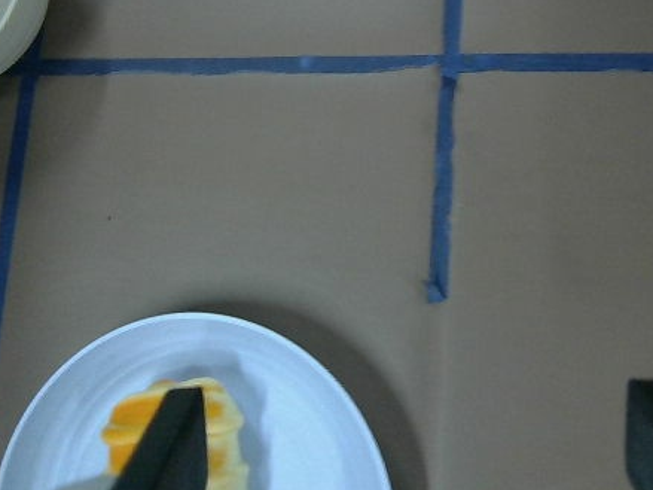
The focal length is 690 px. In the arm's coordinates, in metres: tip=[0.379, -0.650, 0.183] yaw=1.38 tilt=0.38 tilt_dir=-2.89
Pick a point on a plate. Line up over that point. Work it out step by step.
Plate: at (308, 447)
Where the gripper would land: (453, 359)
Gap right in the picture ≈ -0.072 m
Gap up in the picture ≈ -0.040 m
Picture right, in the arm's axes = (cos(yaw), sin(yaw)) = (cos(1.38), sin(1.38)) = (0.190, 0.982)
Picture up, in the arm's axes = (-sin(yaw), cos(yaw)) = (-0.982, 0.190)
Move = gap right · picture right + gap up · picture up = -0.072 · (0.190, 0.982) + (-0.040) · (-0.982, 0.190) = (0.026, -0.078) m
Goal = tip + move = (0.379, -0.650) + (0.026, -0.078) = (0.405, -0.728) m
Length of the move = √(0.026² + (-0.078)²) = 0.082 m
Lined up before the move (within 0.02 m)? 0.082 ≥ 0.02, so no
